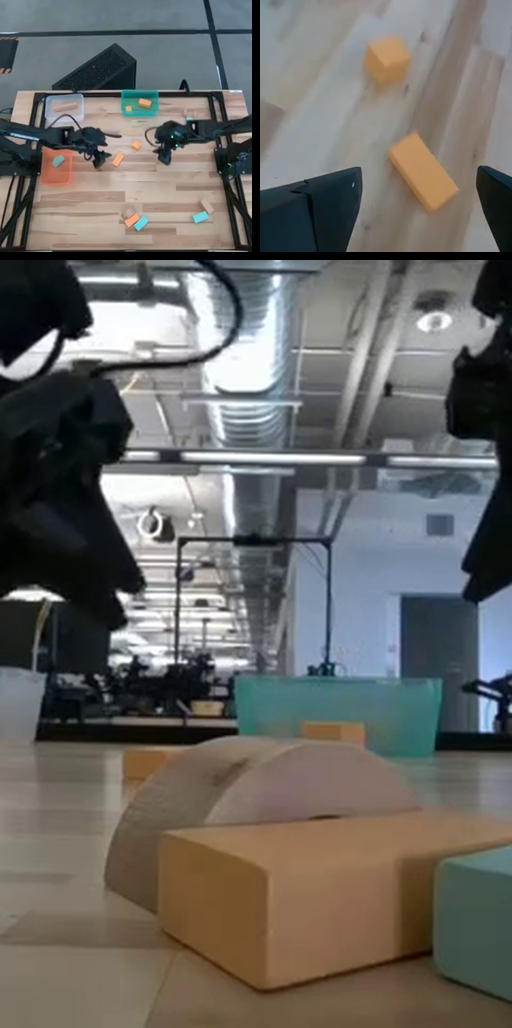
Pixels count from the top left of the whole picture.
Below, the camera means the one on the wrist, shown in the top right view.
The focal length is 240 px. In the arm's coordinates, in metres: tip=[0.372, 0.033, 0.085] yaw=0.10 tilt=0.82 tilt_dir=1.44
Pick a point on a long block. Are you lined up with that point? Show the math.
Long block: at (423, 172)
Going straight down, the gripper lands at: (382, 209)
Error right in the picture ≈ 0.030 m
Error up in the picture ≈ 0.028 m
Picture right, in the arm's axes = (cos(yaw), sin(yaw)) = (cos(0.10), sin(0.10)) = (0.995, 0.100)
Picture up, in the arm's axes = (-sin(yaw), cos(yaw)) = (-0.100, 0.995)
Move = error right * picture right + error up * picture up = 0.030 * (0.995, 0.100) + 0.028 * (-0.100, 0.995) = (0.027, 0.031) m
Goal = tip + move = (0.372, 0.033) + (0.027, 0.031) = (0.399, 0.064) m
Distance to move = sqrt(0.027^2 + 0.031^2) = 0.041 m
Lined up (within 0.02 m)? 0.041 >= 0.02, so no
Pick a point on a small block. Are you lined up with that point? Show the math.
Small block: at (387, 58)
Going straight down, the gripper lands at: (382, 209)
Error right in the picture ≈ -0.005 m (measured in the arm's xy plane; from this camera angle, the point appears right of the landing spot)
Error up in the picture ≈ 0.126 m
Picture right, in the arm's axes = (cos(yaw), sin(yaw)) = (cos(0.10), sin(0.10)) = (0.995, 0.100)
Picture up, in the arm's axes = (-sin(yaw), cos(yaw)) = (-0.100, 0.995)
Move = error right * picture right + error up * picture up = -0.005 * (0.995, 0.100) + 0.126 * (-0.100, 0.995) = (-0.018, 0.125) m
Goal = tip + move = (0.372, 0.033) + (-0.018, 0.125) = (0.354, 0.158) m
Distance to move = sqrt((-0.018)^2 + 0.125^2) = 0.126 m
Lined up (within 0.02 m)? 0.126 >= 0.02, so no
